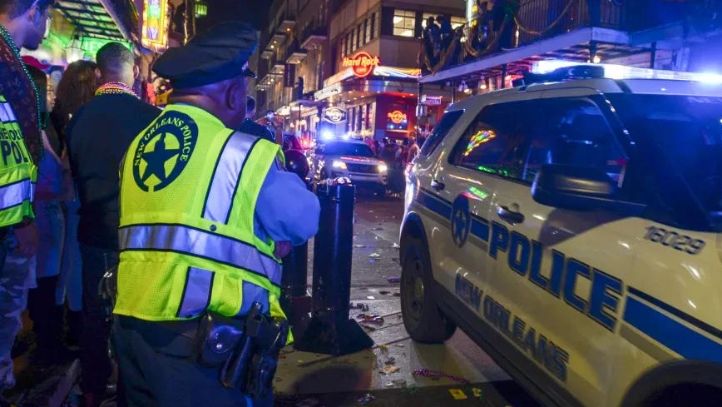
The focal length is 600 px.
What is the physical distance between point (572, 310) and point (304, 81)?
5114 cm

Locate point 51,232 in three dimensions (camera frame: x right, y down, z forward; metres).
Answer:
(-2.00, 0.19, 3.87)

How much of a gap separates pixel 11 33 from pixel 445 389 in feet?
10.8

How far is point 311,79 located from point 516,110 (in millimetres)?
46711

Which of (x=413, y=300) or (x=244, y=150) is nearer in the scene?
(x=244, y=150)

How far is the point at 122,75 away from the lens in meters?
3.39

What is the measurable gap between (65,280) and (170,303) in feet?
9.65

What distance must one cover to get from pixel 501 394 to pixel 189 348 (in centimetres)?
290

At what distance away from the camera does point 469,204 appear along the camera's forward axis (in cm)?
395

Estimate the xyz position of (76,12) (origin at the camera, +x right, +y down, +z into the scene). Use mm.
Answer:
(-5824, -3912, 12154)

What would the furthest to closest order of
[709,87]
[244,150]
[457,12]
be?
[457,12], [709,87], [244,150]

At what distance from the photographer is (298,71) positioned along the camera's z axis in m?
56.0

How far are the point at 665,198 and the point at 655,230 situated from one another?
16 centimetres

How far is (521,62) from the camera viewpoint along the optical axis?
15.9 meters

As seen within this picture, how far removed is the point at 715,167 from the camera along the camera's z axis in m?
2.90

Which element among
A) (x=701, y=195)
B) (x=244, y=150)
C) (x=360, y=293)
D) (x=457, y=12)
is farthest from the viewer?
(x=457, y=12)

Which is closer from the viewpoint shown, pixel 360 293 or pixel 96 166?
pixel 96 166

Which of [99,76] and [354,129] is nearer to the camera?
[99,76]

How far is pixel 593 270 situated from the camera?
2586 millimetres

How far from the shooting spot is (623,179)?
2.62 metres

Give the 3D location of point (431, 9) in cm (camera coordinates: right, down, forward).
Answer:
(374, -1031, 3155)

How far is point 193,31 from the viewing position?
47.7m

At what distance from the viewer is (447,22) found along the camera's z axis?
2078 cm
